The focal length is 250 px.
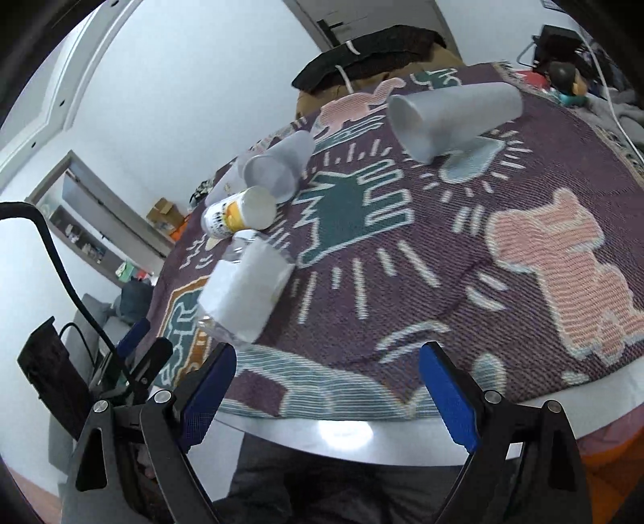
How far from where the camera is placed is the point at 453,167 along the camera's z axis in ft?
0.735

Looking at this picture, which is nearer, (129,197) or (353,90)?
(353,90)

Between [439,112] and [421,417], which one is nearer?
[421,417]

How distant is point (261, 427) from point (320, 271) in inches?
6.11

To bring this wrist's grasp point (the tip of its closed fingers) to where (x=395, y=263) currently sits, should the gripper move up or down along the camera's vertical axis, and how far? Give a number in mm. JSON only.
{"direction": "up", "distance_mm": 48}

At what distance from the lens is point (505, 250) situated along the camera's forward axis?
0.150 m

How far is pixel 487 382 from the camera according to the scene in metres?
0.114

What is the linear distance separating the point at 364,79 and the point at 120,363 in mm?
847

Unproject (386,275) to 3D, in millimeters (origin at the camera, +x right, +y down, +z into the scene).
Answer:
(49, -1, 198)

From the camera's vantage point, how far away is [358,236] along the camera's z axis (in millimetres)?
239

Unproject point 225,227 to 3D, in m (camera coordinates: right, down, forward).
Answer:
(-0.147, -0.073, 0.338)

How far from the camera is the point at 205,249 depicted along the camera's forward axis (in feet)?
1.411

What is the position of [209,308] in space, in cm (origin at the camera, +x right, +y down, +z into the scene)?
(-10.0, 2.7, 19.7)

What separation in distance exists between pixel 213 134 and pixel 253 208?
1.933 meters

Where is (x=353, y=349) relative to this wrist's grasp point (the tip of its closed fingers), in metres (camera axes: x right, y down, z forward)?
(0.020, 0.016, 0.047)

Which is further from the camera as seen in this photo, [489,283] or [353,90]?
[353,90]

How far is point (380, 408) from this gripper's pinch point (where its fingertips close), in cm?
6.0

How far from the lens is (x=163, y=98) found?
1.299m

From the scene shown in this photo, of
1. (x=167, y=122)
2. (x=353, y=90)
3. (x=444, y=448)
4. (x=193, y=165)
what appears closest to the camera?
(x=444, y=448)

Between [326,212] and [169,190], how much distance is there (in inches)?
103.11

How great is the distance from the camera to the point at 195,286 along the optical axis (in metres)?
0.368

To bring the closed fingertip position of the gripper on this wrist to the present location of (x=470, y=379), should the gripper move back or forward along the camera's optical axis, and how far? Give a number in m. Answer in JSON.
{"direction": "back", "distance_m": 0.052}

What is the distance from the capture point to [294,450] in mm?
164

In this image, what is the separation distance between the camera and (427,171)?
242mm

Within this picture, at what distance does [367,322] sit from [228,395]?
0.153m

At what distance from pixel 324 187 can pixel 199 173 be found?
7.255 ft

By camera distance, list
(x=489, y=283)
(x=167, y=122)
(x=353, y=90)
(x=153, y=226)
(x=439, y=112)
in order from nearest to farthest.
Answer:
(x=489, y=283) < (x=439, y=112) < (x=353, y=90) < (x=167, y=122) < (x=153, y=226)
